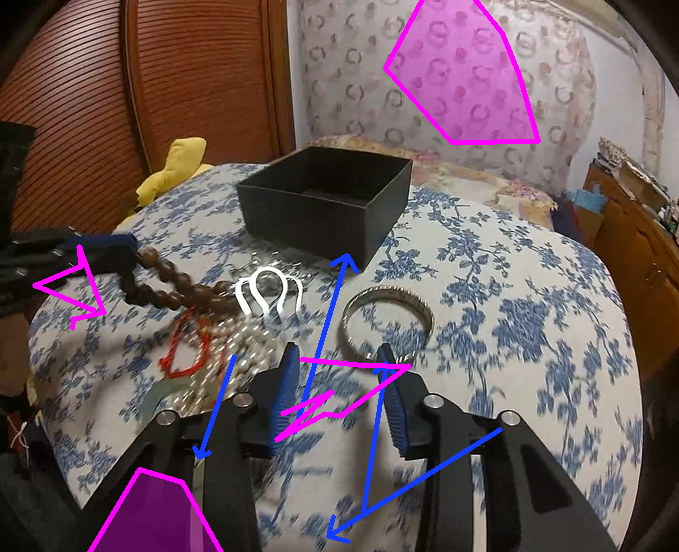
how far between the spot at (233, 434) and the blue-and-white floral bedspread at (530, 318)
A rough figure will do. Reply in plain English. The real-world distance between the spot at (233, 434) and the blue-and-white floral bedspread at (530, 318) is approximately 21 cm.
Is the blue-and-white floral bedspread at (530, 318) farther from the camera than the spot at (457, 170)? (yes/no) No
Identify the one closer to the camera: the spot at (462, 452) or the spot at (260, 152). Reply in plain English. Of the spot at (260, 152) and the spot at (462, 452), the one nearer the lens is the spot at (462, 452).
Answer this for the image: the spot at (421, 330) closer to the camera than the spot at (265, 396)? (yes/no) No
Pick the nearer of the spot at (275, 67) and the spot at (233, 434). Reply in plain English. Between the spot at (275, 67) and the spot at (233, 434), the one closer to the camera is the spot at (233, 434).
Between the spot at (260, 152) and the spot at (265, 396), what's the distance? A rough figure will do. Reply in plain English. The direct distance between the spot at (260, 152) and the spot at (265, 396) works out to 133 cm.
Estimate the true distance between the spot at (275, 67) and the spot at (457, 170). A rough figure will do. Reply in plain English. Measured in 3D, the distance from the spot at (275, 67) to the spot at (457, 170) is 106 cm.
